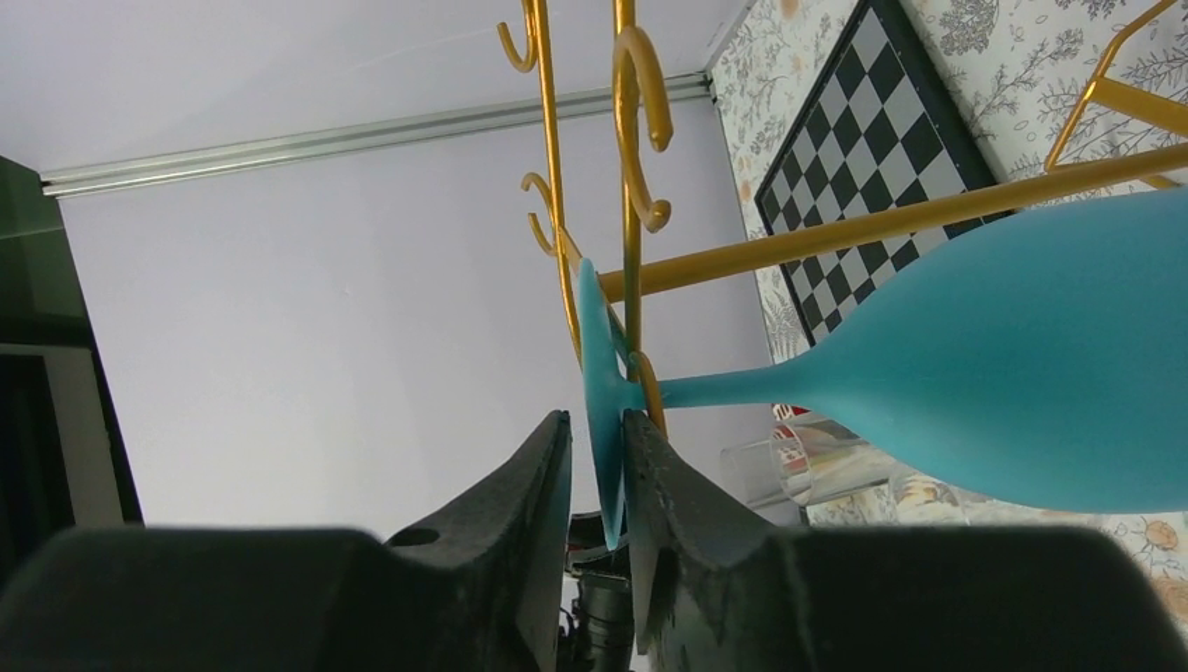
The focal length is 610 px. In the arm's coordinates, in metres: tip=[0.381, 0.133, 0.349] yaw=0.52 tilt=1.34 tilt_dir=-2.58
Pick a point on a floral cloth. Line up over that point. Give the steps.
Floral cloth: pixel (1012, 48)
Spot straight below the gripper: (829, 367)
Offset right in the picture ≈ -0.248 m (measured in the arm's xy plane; from this camera angle, the point appears right of the landing spot)
Offset up in the picture ≈ -0.068 m (measured in the arm's xy plane; from this camera angle, the point appears above the landing spot)
Picture right, in the arm's axes = (cos(yaw), sin(yaw)) = (cos(0.52), sin(0.52)) = (0.868, 0.497)
Picture up, in the arm's axes = (-sin(yaw), cos(yaw)) = (-0.497, 0.868)
Move = offset right × picture right + offset up × picture up = -0.248 × (0.868, 0.497) + (-0.068) × (-0.497, 0.868) = (-0.181, -0.182) m
Goal = tip + move = (0.381, 0.133) + (-0.181, -0.182) = (0.200, -0.049) m
Length of the move = √((-0.181)² + (-0.182)²) = 0.257 m
Lined up before moving (within 0.02 m)? 0.257 ≥ 0.02, so no
